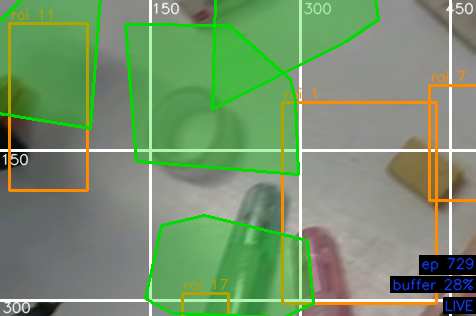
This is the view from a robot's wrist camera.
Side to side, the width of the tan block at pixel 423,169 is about 24 mm.
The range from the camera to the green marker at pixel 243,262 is 358 mm.
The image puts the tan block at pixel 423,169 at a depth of 337 mm.
